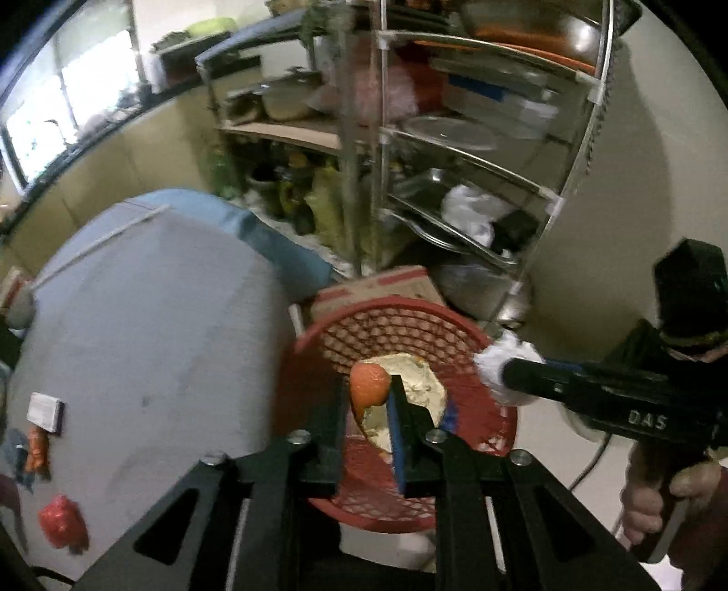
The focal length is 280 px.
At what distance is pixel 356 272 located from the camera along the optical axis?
722 mm

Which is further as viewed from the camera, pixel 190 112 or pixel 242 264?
pixel 190 112

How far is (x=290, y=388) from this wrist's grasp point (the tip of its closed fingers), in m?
0.16

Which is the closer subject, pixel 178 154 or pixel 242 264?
pixel 242 264

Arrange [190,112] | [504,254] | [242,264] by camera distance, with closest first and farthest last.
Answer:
[242,264] → [504,254] → [190,112]

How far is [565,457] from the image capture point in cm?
61.9

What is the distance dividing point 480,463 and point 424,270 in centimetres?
46.0

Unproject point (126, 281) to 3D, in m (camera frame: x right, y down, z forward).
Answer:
(-0.320, -0.042, 0.275)

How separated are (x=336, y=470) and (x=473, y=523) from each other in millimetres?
41

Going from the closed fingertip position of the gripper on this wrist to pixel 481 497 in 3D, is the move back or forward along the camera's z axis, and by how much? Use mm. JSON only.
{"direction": "back", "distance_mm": 78}

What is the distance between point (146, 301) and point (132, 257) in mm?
119

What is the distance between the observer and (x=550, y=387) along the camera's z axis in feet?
0.44

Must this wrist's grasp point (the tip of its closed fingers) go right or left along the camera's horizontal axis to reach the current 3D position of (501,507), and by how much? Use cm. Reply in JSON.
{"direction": "right", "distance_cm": 4.0}

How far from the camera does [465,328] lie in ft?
1.00

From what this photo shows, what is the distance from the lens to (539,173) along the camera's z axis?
1.173 ft

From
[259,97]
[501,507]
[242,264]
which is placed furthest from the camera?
[259,97]

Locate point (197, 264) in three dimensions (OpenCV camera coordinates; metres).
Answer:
(-0.189, -0.054, 0.276)

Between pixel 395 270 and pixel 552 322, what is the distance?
25.89 inches

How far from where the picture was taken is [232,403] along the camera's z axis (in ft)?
0.64

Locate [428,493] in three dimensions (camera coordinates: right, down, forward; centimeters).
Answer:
(1.9, 5.3, 6.7)

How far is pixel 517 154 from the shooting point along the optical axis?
1.261ft

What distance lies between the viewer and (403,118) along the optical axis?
42.8cm

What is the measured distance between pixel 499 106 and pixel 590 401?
57.4cm

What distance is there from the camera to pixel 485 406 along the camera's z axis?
0.29 m

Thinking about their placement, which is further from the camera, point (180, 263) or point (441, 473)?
point (180, 263)

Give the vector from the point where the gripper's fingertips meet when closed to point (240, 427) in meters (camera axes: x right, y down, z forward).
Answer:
(-0.093, 0.054, 0.055)

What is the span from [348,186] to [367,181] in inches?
1.72
